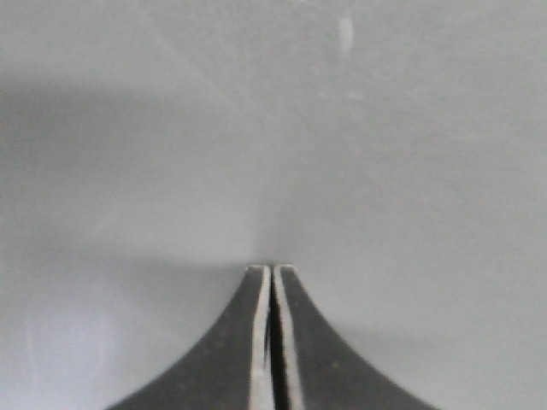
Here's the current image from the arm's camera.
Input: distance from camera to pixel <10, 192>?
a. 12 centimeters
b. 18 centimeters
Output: a. 12 centimeters
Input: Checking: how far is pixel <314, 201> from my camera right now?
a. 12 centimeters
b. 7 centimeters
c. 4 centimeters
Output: a. 12 centimeters
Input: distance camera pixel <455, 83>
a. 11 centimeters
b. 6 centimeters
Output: a. 11 centimeters
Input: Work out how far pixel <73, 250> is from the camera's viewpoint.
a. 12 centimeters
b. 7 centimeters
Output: a. 12 centimeters
